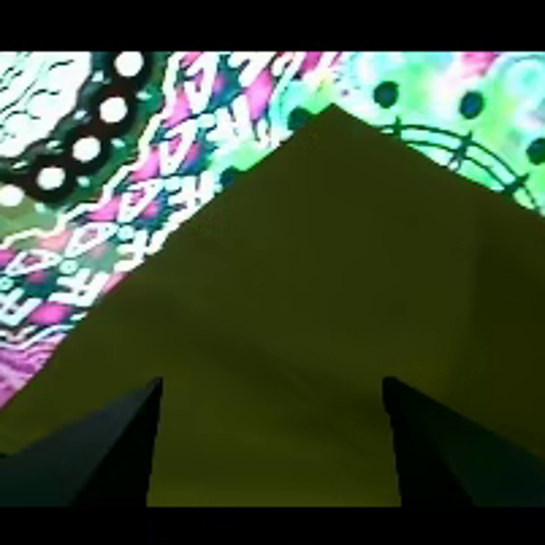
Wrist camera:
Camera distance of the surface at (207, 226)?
Around 27.3 cm.
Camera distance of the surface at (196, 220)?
Around 27.3 cm.
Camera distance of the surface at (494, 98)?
Around 25.4 cm.
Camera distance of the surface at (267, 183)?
Around 26.7 cm.
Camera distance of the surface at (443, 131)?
Around 25.8 cm.
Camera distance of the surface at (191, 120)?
Around 26.2 cm.
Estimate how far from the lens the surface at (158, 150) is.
It's about 26.7 cm away.
